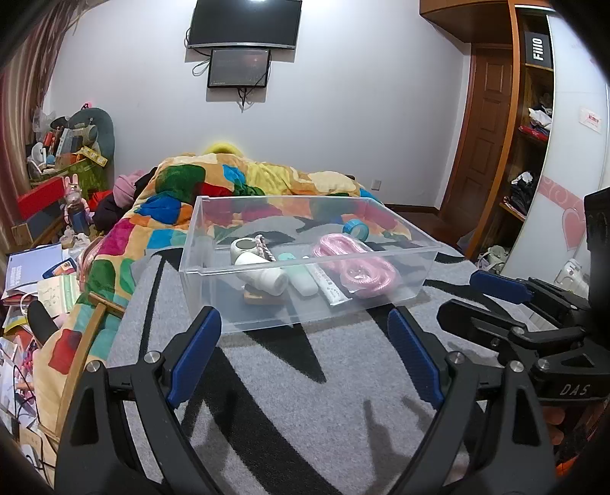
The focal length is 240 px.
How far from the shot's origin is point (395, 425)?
12.3 cm

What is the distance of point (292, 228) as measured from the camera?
32.8 cm

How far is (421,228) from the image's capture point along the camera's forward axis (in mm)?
1968

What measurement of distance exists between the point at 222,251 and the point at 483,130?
2.351 m

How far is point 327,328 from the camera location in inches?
8.22

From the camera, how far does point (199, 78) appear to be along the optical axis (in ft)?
3.811

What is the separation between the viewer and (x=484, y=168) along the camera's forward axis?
5.105 ft

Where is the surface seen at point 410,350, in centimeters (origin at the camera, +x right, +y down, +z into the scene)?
(4.3, 4.2, 8.1)

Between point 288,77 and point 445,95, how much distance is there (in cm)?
151.4

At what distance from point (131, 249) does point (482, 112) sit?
2.578 m

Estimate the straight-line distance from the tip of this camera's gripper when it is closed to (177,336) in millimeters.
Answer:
72

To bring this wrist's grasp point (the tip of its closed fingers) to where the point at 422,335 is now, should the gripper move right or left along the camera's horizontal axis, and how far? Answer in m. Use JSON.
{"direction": "right", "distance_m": 0.048}

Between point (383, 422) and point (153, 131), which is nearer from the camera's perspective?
point (383, 422)

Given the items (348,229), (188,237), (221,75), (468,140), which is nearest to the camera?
(188,237)

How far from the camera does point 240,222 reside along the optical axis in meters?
0.299

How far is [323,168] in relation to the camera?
5.899ft

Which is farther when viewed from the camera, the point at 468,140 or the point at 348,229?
the point at 468,140

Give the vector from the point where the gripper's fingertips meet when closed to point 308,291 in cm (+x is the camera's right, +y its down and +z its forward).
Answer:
(0.3, 0.2, 6.0)

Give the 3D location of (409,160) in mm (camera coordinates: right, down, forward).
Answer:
(975, -801, 1941)

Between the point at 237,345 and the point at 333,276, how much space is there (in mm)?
100

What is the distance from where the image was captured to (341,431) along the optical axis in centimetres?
12.1

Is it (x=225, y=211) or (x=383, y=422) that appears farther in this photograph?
(x=225, y=211)

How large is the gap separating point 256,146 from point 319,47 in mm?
901

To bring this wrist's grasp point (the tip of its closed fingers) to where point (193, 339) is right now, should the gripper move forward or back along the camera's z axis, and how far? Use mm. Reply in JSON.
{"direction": "back", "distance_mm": 50}

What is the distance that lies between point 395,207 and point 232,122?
5.499 feet

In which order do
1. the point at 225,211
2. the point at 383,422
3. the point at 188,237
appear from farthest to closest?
the point at 225,211
the point at 188,237
the point at 383,422

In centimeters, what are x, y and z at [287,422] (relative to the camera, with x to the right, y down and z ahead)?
(-1.2, 12.0, 12.6)
